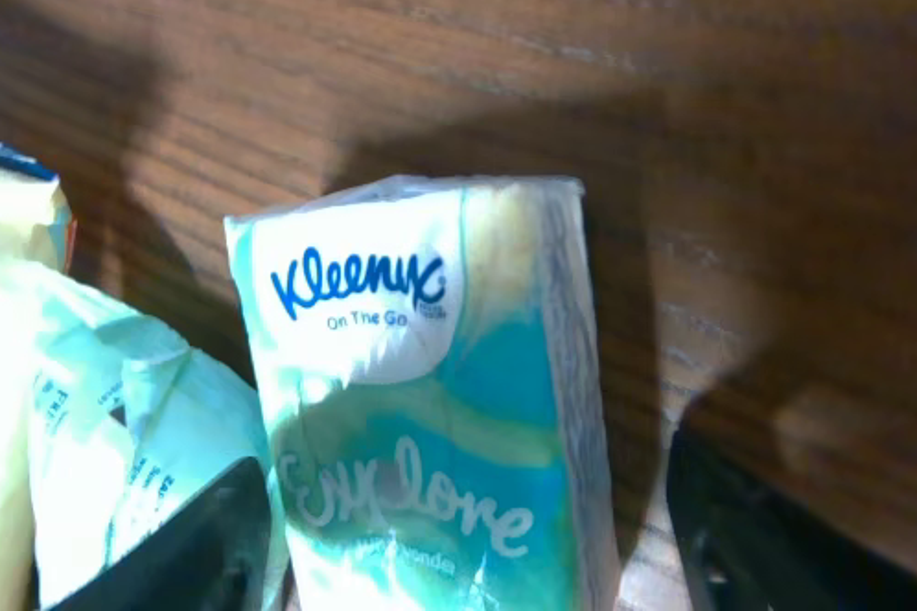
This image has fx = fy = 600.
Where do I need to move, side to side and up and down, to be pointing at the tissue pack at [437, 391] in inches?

left 0.1 / up 1.0

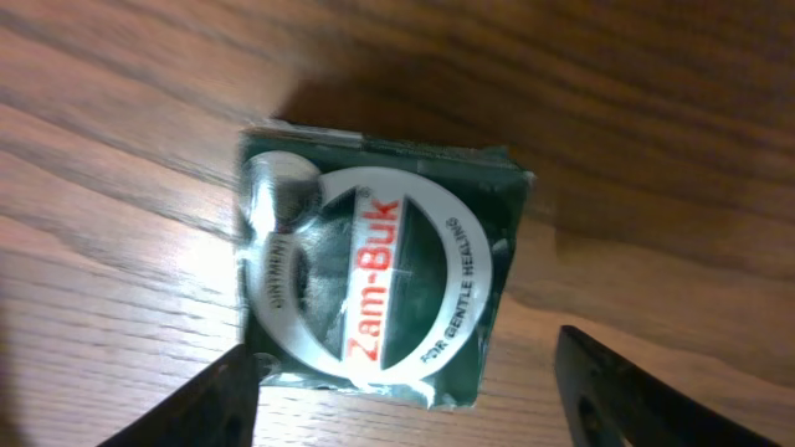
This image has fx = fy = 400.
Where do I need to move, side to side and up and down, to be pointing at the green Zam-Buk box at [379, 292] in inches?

left 0.1 / up 0.9

